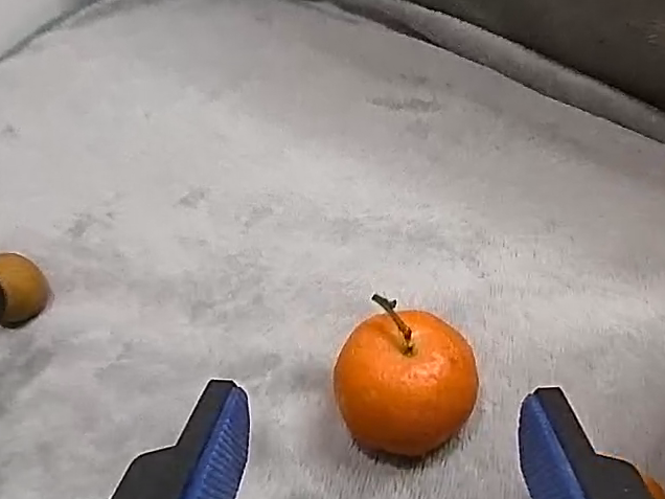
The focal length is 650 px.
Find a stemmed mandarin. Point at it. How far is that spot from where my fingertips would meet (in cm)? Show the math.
Where the fingertips would meet: at (383, 414), depth: about 12.9 cm
Stemmed mandarin: at (406, 379), depth: about 14.9 cm
Ahead = object depth - fingertip depth = 14.9 - 12.9 = 2.0 cm
Right of the fingertips: about 0.6 cm
Down from the fingertips: about -0.3 cm
Total distance = sqrt(ahead^2 + right^2 + down^2) = sqrt(2.0^2 + 0.6^2 + (-0.3)^2) = 2.1 cm
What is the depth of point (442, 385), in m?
0.149
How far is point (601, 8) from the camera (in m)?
0.224
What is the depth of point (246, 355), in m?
0.190
